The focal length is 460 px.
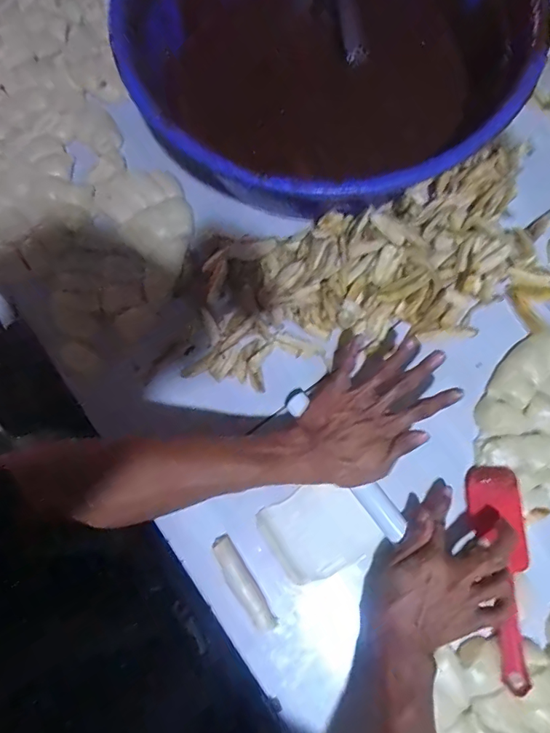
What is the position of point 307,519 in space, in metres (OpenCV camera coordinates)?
(0.034, 0.163, 0.488)

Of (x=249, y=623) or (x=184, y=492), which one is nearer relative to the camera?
(x=184, y=492)

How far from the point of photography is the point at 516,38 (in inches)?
17.76

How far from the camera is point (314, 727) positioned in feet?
1.449

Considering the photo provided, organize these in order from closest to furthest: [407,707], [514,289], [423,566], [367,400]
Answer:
[407,707], [423,566], [367,400], [514,289]

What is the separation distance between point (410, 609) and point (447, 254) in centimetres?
36.8

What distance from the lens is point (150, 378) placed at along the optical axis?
520mm

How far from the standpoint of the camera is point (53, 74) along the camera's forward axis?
592 millimetres

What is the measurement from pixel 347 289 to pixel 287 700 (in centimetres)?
41.9

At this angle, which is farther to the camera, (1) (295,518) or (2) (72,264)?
(2) (72,264)

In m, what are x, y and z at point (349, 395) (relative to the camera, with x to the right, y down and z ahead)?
(0.076, 0.030, 0.469)

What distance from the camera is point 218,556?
0.471m

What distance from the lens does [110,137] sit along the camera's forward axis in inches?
22.31

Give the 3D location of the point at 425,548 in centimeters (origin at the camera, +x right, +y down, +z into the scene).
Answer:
(14.1, 17.1, 43.0)

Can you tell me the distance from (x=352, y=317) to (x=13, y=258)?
409mm

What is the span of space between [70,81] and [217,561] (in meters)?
0.605

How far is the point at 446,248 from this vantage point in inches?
20.53

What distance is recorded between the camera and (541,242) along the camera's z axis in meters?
0.537

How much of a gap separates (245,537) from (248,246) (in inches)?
12.33

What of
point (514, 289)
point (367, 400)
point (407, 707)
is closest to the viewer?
point (407, 707)

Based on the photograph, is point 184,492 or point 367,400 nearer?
point 184,492

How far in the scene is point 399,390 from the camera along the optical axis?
0.467 meters

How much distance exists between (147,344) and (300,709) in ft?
1.340
